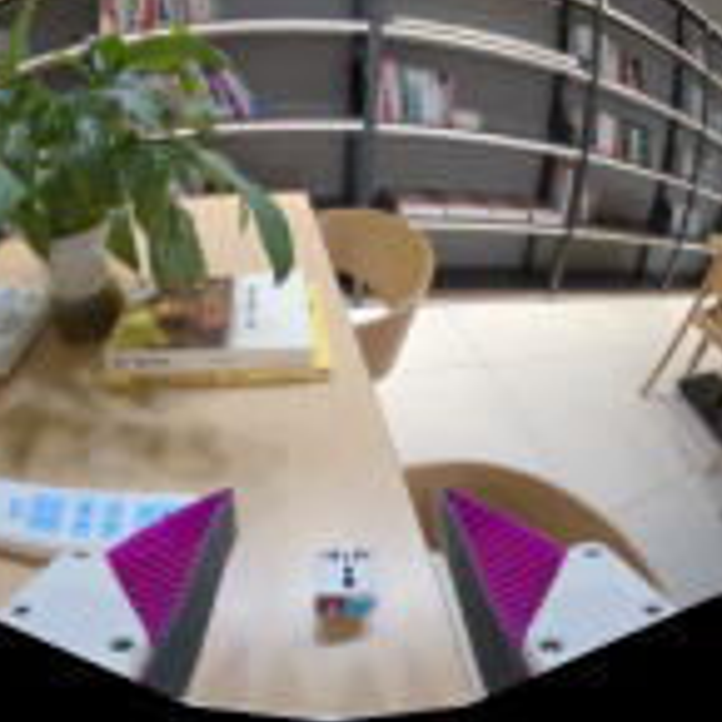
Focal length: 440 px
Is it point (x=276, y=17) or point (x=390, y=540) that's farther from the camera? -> point (x=276, y=17)
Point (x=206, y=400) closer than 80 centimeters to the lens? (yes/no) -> Yes
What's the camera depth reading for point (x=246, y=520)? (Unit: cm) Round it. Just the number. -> 29
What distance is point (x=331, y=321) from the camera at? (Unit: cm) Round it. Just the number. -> 51
